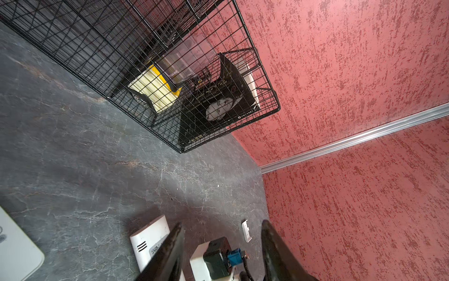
- the dark book at 213,104 less than 600 mm from the end effector fingertips
(yes/no)
- yes
